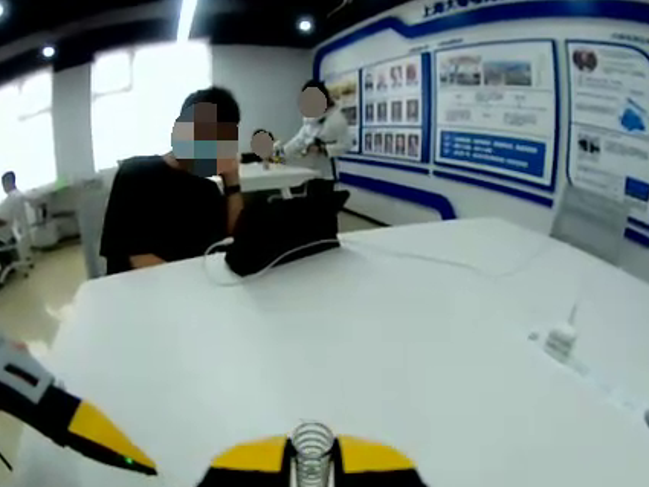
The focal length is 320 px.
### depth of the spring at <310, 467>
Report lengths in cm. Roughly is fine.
Approximately 10 centimeters.

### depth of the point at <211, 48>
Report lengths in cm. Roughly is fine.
Approximately 372 centimeters.

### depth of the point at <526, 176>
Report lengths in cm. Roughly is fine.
Approximately 187 centimeters.

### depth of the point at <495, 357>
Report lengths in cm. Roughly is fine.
Approximately 31 centimeters.

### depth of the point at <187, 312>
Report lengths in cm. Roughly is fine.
Approximately 40 centimeters.

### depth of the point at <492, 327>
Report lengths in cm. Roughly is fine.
Approximately 36 centimeters.

